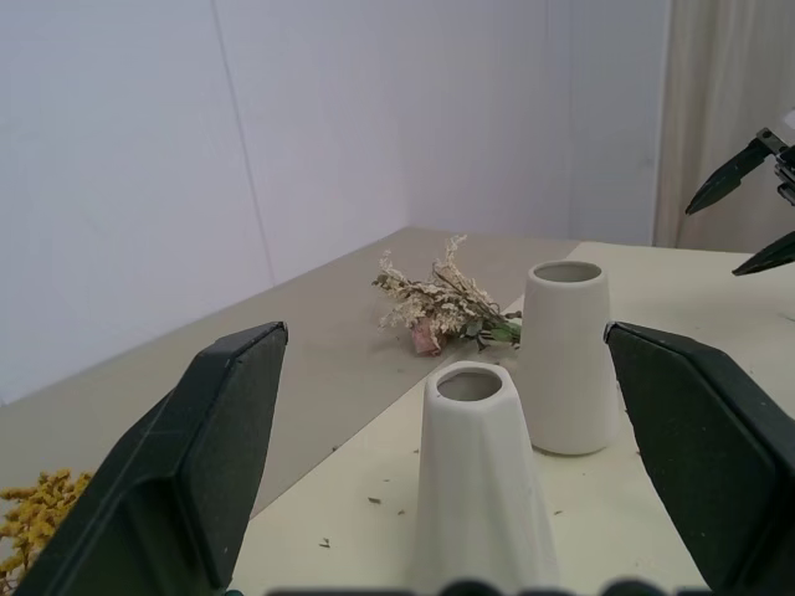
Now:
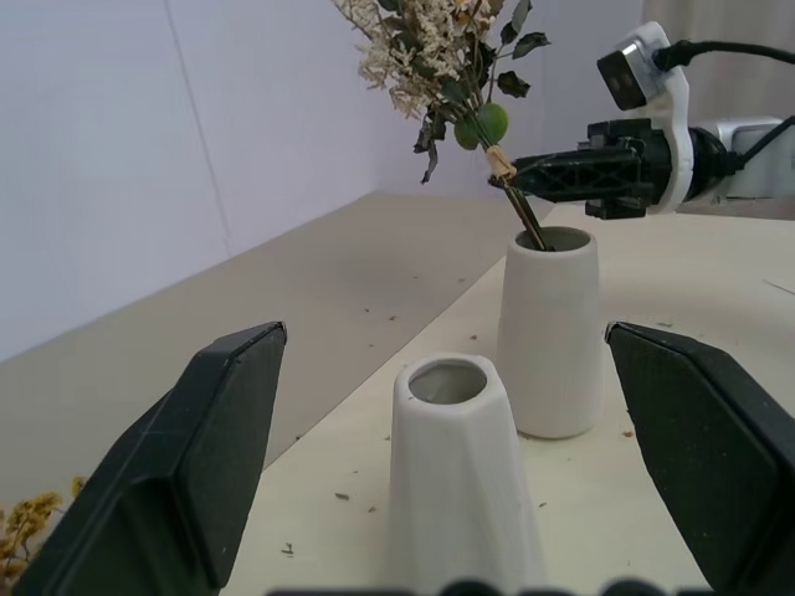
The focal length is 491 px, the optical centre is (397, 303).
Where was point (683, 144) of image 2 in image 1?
moved
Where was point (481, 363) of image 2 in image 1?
[498, 370]
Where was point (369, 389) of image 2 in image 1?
[399, 408]
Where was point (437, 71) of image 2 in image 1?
moved
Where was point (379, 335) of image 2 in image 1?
[409, 361]
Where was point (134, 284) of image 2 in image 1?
[185, 311]
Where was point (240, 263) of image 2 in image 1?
[280, 294]
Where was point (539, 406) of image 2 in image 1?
[556, 424]
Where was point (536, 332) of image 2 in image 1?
[552, 354]
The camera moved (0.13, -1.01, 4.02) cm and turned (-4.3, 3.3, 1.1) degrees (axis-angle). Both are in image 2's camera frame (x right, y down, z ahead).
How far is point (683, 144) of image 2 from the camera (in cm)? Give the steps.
Same point in image 1: it moved, so can't triangulate
Depth ≈ 30.6 cm
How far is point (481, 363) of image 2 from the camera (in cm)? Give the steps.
Same point in image 1: (498, 370)
Lens distortion: small
With the camera's turn undone = (498, 370) rotated by (4.3, -3.3, -1.1) degrees = (469, 331)
Shift in y = 331 - 363 = -32 px
Pixels from centre = 331 - 303 = 28 px
Depth = (focal length × move down - pixels from centre × move ahead) / shift = (491 × (-1.01) - 28 × 4.02) / (-32) = (-495.91 - 112.56) / (-32) = -608.47 / (-32) = 19.0 cm
